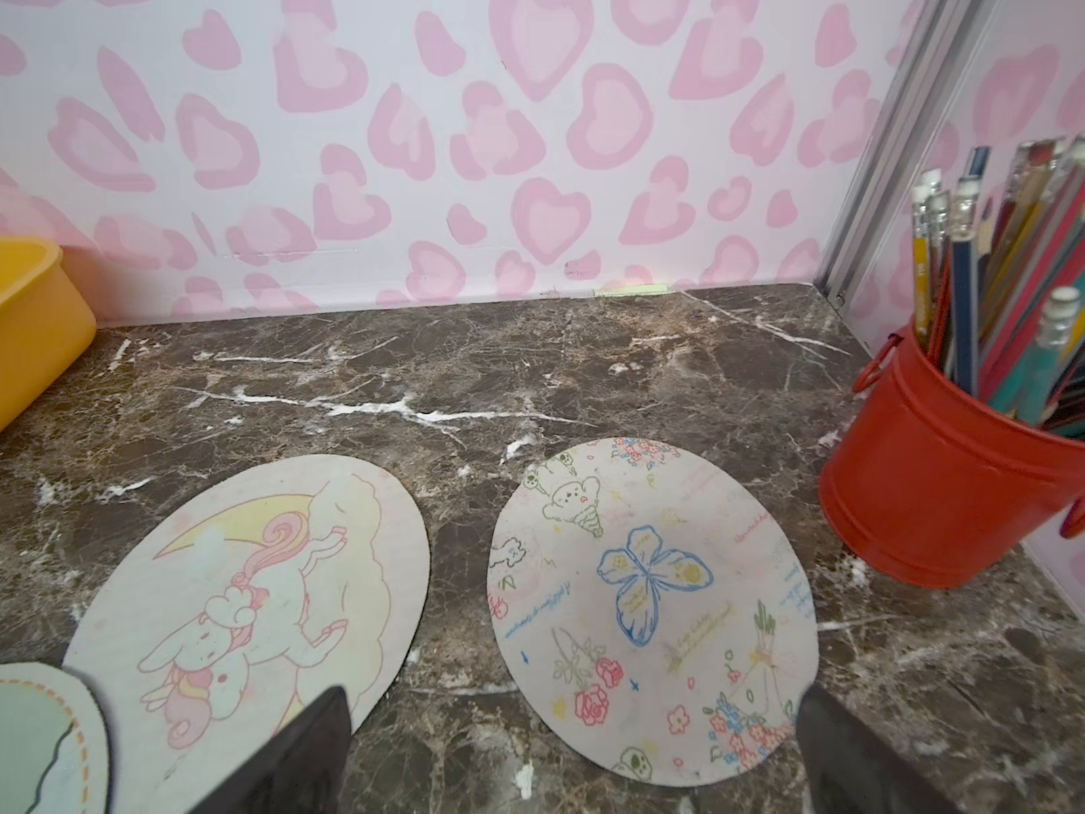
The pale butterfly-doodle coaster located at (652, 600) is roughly 16.8 centimeters across.
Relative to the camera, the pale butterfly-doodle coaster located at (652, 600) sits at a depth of 24.6 centimeters.
